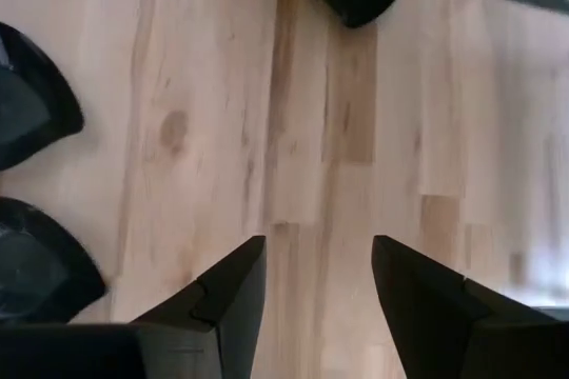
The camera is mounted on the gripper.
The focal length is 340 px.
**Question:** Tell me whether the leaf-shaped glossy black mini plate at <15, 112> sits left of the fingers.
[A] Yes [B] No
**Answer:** [A]

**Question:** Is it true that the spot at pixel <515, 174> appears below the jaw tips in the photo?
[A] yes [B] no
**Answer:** [B]

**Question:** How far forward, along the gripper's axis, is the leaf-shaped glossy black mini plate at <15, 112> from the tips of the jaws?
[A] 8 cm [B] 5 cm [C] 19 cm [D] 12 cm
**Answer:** [D]

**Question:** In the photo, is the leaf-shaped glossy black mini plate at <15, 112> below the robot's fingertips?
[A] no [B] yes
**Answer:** [A]

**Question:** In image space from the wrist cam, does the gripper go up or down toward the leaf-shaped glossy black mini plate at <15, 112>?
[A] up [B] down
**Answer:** [A]

